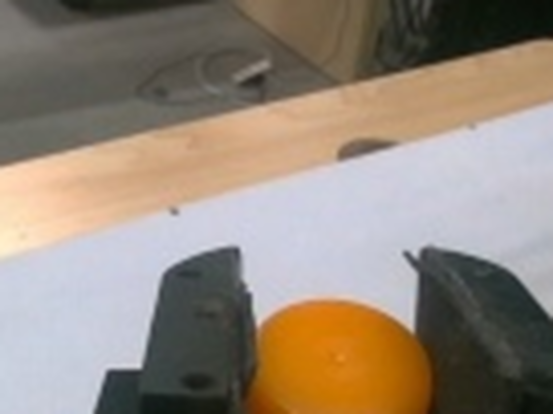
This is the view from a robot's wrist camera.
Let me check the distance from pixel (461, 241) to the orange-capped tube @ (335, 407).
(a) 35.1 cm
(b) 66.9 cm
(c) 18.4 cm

a

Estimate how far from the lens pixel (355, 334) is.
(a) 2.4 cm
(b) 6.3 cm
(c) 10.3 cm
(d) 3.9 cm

c

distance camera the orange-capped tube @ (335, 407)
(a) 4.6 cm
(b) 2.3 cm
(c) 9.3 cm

c

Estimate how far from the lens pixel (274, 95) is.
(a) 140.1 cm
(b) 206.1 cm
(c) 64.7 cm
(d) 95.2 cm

b

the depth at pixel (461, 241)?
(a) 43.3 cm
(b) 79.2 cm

a

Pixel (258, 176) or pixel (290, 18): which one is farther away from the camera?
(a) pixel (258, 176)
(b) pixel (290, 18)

b

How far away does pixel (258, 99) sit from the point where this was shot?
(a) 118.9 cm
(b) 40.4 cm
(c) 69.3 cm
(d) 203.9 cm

d

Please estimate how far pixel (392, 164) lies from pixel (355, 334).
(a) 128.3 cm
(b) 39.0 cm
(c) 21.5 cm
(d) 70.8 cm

b

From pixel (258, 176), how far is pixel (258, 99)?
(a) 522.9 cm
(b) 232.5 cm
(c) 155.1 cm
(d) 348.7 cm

c

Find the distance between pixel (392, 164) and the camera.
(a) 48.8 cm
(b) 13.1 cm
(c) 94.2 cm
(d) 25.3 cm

a

